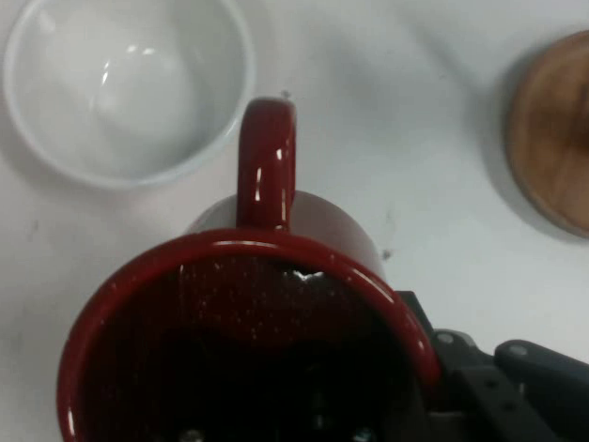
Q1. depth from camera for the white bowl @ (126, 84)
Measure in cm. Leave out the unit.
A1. 38

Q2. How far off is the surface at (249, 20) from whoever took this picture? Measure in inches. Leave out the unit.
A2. 16

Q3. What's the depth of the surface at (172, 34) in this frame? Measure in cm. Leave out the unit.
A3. 38

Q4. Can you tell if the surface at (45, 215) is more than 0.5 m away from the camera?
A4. nope

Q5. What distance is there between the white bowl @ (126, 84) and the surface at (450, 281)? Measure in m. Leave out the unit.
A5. 0.25

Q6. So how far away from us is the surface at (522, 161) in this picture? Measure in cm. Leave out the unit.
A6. 38

